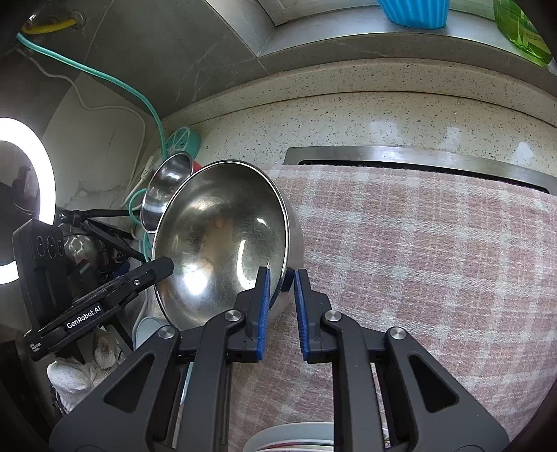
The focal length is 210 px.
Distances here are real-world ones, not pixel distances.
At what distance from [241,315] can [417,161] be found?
21.2 centimetres

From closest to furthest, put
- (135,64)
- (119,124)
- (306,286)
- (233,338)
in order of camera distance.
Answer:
(233,338) → (306,286) → (135,64) → (119,124)

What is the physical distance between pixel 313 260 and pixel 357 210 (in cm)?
5.7

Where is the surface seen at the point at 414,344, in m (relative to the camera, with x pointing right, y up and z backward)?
(0.049, -0.045, -0.056)

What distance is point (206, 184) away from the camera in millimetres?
186

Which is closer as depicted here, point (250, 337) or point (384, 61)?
point (250, 337)

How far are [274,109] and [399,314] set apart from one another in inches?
12.59

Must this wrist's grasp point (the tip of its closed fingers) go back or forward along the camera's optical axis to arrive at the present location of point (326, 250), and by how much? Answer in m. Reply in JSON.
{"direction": "forward", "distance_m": 0.048}

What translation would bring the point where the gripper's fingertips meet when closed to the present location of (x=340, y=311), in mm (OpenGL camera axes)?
(48, -36, -27)

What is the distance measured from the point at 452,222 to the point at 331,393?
17.3 cm

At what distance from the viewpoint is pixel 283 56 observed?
0.228 meters

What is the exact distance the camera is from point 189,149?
1.193 ft

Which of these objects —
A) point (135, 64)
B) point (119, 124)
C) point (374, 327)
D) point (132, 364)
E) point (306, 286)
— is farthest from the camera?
point (119, 124)

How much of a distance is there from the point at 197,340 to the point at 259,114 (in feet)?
1.102

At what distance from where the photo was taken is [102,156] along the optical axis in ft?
1.142

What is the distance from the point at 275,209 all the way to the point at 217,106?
30.3 cm

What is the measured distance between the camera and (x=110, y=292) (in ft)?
0.367

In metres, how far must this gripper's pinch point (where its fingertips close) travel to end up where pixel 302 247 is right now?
0.025

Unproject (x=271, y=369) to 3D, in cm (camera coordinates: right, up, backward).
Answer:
(-0.8, -14.1, -16.7)

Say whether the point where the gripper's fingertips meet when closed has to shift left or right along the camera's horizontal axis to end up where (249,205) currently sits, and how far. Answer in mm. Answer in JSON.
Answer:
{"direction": "left", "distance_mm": 26}

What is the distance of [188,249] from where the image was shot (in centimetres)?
19.3

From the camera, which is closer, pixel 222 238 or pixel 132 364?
pixel 132 364

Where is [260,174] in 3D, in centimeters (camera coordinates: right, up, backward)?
(-1.3, 3.2, -14.6)

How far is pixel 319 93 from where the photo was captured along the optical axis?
267mm

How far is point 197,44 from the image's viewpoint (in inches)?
8.49

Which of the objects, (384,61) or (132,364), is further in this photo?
(384,61)

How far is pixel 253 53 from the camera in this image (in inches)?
9.12
